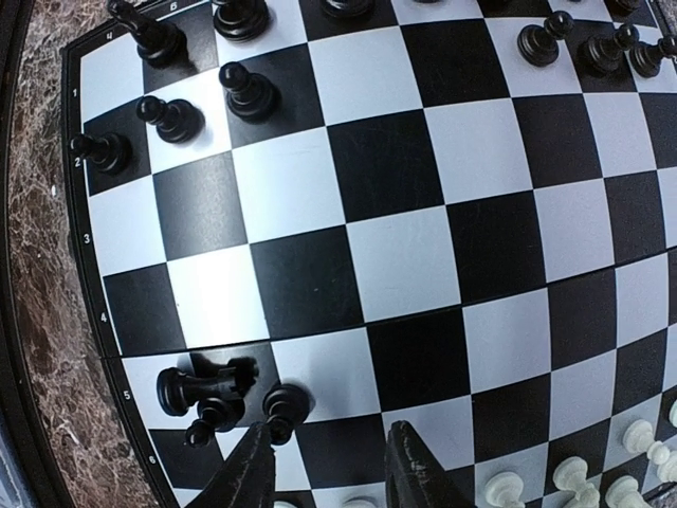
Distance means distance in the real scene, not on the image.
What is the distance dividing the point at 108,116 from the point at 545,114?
0.160 meters

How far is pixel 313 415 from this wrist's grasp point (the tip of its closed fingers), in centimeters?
2.5

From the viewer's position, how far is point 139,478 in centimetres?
14.7

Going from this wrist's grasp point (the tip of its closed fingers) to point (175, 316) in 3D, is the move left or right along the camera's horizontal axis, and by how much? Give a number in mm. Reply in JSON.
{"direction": "left", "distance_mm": 55}

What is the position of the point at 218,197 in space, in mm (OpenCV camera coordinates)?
(-36, -19, 114)

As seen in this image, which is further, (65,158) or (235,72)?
(65,158)

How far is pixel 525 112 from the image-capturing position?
0.103 metres

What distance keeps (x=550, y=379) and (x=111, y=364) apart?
0.552ft

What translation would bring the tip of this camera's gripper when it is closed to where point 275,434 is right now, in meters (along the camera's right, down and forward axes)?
(-0.016, 0.002, 0.006)

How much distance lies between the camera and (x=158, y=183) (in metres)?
0.116

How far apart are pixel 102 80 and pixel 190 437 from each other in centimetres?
13.7

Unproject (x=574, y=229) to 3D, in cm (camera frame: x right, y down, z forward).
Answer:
(8.4, -0.9, 10.4)

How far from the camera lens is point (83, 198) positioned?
0.120 meters

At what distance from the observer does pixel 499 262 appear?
4.24 inches

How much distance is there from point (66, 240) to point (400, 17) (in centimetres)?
16.9

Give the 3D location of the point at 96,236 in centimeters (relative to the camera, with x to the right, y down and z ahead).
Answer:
(-8.9, -0.7, 12.0)

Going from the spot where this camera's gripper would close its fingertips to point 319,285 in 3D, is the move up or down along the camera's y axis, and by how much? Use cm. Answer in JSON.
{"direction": "up", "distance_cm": 4.2}

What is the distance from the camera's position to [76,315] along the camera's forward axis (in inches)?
5.58

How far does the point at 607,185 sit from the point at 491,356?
0.245 ft

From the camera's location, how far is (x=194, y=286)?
0.117 metres

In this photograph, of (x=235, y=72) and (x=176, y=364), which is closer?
(x=235, y=72)

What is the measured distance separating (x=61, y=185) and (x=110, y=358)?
85mm

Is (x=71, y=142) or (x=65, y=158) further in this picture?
(x=65, y=158)

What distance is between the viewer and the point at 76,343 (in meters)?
0.143

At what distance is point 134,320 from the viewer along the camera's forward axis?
0.121 meters
